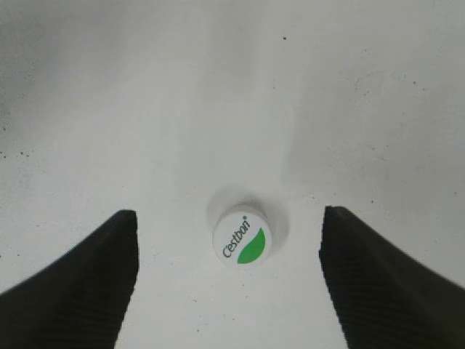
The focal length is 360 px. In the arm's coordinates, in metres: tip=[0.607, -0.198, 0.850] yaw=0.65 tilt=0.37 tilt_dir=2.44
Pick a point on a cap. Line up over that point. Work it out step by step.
Cap: pixel (228, 243)
Where the gripper would land: (238, 203)
Offset right in the picture ≈ -0.005 m
Offset up in the picture ≈ -0.019 m
Picture right, in the arm's axes = (cos(yaw), sin(yaw)) = (cos(0.65), sin(0.65)) = (0.796, 0.605)
Picture up, in the arm's axes = (-sin(yaw), cos(yaw)) = (-0.605, 0.796)
Move = offset right * picture right + offset up * picture up = -0.005 * (0.796, 0.605) + (-0.019) * (-0.605, 0.796) = (0.008, -0.018) m
Goal = tip + move = (0.607, -0.198) + (0.008, -0.018) = (0.615, -0.216) m
Distance to move = sqrt(0.008^2 + (-0.018)^2) = 0.01970 m
Lined up before the move (within 0.02 m)? 0.01970 < 0.02, so yes
